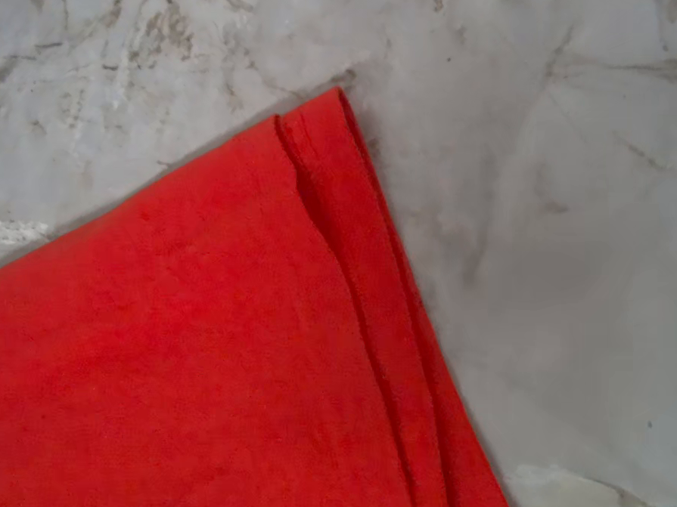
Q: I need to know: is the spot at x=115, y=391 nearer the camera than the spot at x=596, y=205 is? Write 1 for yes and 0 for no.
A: 0
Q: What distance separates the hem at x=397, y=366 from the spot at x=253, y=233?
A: 6.2 centimetres.
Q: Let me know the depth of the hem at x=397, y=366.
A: 15.4 centimetres.
